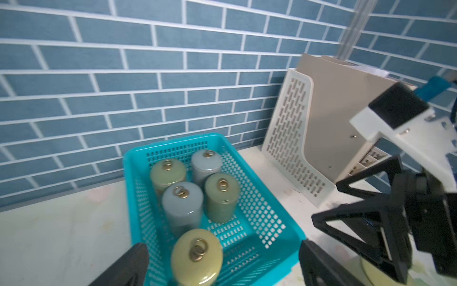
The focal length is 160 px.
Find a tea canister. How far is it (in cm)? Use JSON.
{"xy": [197, 249], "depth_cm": 24.5}
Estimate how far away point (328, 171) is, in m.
0.412
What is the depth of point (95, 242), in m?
0.330
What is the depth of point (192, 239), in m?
0.258
